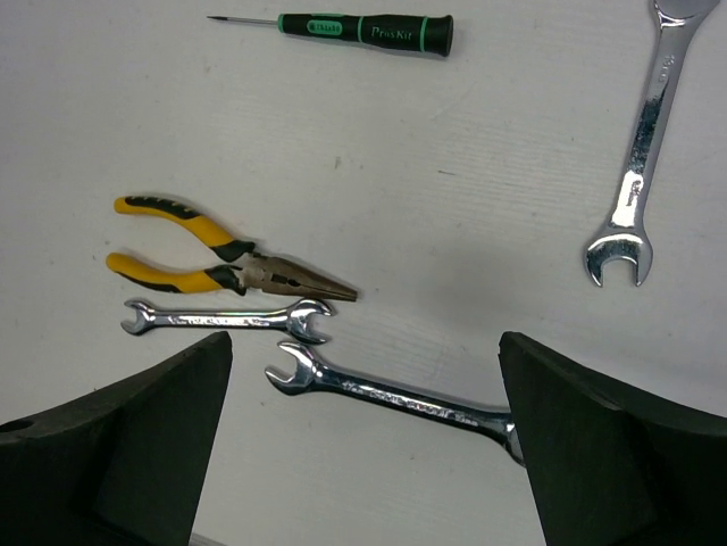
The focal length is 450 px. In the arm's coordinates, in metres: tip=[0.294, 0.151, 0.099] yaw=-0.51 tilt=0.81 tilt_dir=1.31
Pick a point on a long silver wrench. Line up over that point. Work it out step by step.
Long silver wrench: at (293, 319)
Where the gripper would land: (411, 305)
Offset right in the picture ≈ -0.072 m
Offset up in the picture ≈ -0.009 m
Picture right, in the arm's axes = (cos(yaw), sin(yaw)) = (cos(-0.51), sin(-0.51)) = (0.873, -0.488)
Picture up, in the arm's axes = (-sin(yaw), cos(yaw)) = (0.488, 0.873)
Move = offset right × picture right + offset up × picture up = -0.072 × (0.873, -0.488) + (-0.009) × (0.488, 0.873) = (-0.067, 0.027) m
New position = tip + move = (0.294, 0.151) + (-0.067, 0.027) = (0.227, 0.178) m
Distance to move = √((-0.067)² + 0.027²) = 0.072 m
Lined up to begin with (within 0.02 m)? 0.072 ≥ 0.02, so no
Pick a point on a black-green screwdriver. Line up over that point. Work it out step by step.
Black-green screwdriver: at (404, 33)
Where the gripper would land: (411, 305)
Offset right in the picture ≈ -0.001 m
Offset up in the picture ≈ 0.143 m
Picture right, in the arm's axes = (cos(yaw), sin(yaw)) = (cos(-0.51), sin(-0.51)) = (0.873, -0.488)
Picture up, in the arm's axes = (-sin(yaw), cos(yaw)) = (0.488, 0.873)
Move = offset right × picture right + offset up × picture up = -0.001 × (0.873, -0.488) + 0.143 × (0.488, 0.873) = (0.069, 0.125) m
New position = tip + move = (0.294, 0.151) + (0.069, 0.125) = (0.363, 0.276) m
Distance to move = √(0.069² + 0.125²) = 0.143 m
Lined up to begin with (within 0.02 m)? 0.143 ≥ 0.02, so no
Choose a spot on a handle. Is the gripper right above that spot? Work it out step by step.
Handle: at (228, 247)
Where the gripper would land: (411, 305)
Offset right in the picture ≈ -0.107 m
Offset up in the picture ≈ 0.034 m
Picture right, in the arm's axes = (cos(yaw), sin(yaw)) = (cos(-0.51), sin(-0.51)) = (0.873, -0.488)
Picture up, in the arm's axes = (-sin(yaw), cos(yaw)) = (0.488, 0.873)
Move = offset right × picture right + offset up × picture up = -0.107 × (0.873, -0.488) + 0.034 × (0.488, 0.873) = (-0.077, 0.082) m
New position = tip + move = (0.294, 0.151) + (-0.077, 0.082) = (0.217, 0.233) m
Distance to move = √((-0.077)² + 0.082²) = 0.112 m
Lined up (within 0.02 m)? 0.112 ≥ 0.02, so no
